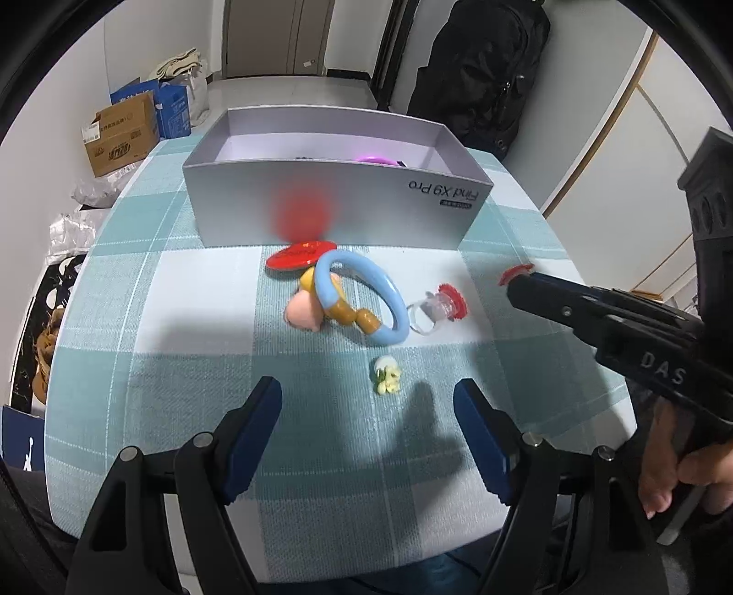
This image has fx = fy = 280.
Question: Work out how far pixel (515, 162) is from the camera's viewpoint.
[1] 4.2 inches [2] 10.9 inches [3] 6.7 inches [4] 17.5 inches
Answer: [4]

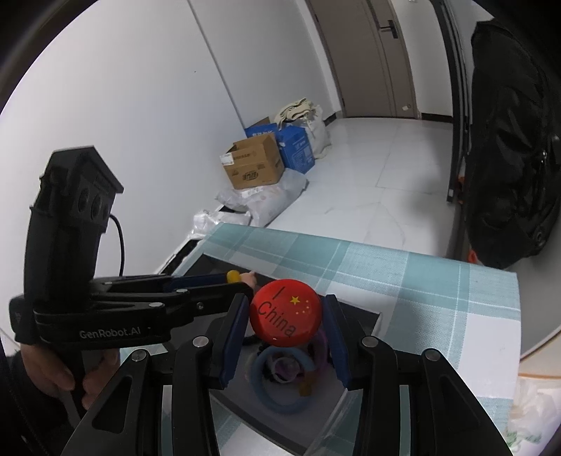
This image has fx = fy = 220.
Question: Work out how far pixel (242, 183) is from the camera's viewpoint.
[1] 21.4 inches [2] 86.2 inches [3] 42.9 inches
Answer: [3]

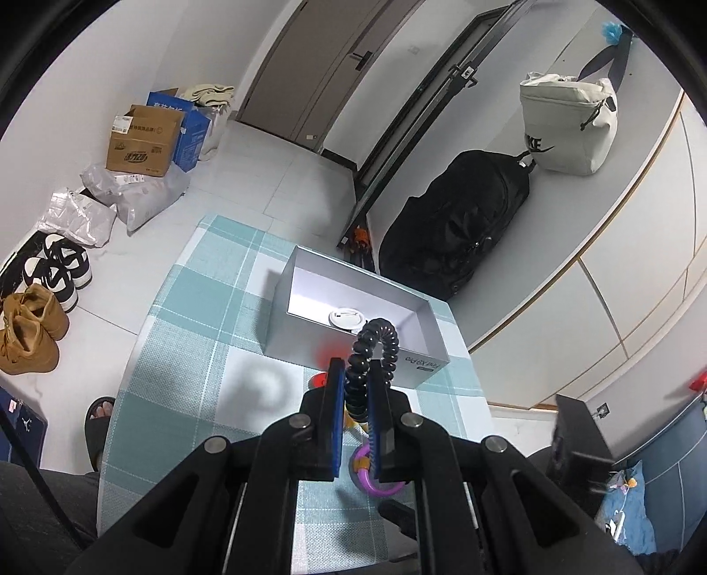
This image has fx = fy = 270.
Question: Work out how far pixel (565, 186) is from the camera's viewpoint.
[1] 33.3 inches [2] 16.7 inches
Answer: [2]

